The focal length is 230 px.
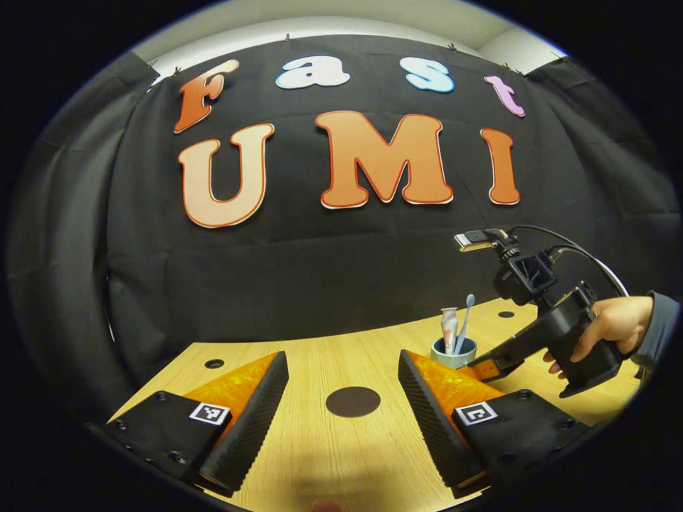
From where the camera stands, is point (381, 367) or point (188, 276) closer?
point (381, 367)

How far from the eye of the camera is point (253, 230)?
0.59 m

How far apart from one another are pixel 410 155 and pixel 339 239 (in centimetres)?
36.1

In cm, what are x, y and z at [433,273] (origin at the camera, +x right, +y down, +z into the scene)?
(29.5, 6.2, 68.5)

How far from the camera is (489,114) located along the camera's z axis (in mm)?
606

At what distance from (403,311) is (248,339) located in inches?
20.08

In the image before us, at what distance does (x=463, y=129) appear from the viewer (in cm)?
60.6

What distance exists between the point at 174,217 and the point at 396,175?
68.9cm

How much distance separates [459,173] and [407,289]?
0.47 meters

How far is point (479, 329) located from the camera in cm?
55.8

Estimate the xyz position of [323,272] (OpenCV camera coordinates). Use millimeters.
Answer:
(-51, 53, 638)

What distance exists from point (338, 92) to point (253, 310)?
0.81 meters

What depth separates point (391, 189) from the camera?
61.7 cm

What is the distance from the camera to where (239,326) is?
0.63m

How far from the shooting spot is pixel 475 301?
73.4 cm

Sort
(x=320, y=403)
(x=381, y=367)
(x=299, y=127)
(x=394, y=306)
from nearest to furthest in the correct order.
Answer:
(x=320, y=403) < (x=381, y=367) < (x=299, y=127) < (x=394, y=306)

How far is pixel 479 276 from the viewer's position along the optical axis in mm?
711

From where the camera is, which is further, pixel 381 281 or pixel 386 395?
pixel 381 281

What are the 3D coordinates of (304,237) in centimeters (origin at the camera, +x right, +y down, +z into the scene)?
(-10.2, -5.7, 61.6)

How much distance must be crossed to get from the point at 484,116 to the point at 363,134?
1.847 ft

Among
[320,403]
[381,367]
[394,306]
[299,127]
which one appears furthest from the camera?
[394,306]

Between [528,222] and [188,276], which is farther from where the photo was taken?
[528,222]

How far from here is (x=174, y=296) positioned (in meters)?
0.58
